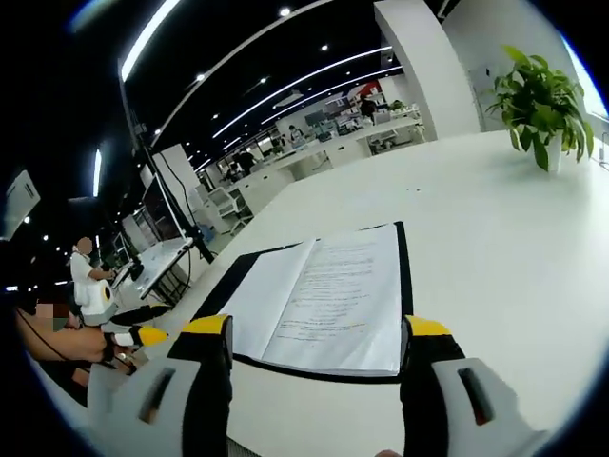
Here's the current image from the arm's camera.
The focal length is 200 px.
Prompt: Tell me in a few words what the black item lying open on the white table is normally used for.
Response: holding papers or documents

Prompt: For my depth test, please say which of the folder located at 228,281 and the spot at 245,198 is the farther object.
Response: spot at 245,198

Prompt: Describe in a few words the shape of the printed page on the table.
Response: rectangular, flat sheet

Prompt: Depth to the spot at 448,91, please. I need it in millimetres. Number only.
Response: 1623

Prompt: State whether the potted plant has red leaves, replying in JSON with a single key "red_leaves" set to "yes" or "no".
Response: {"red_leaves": "no"}

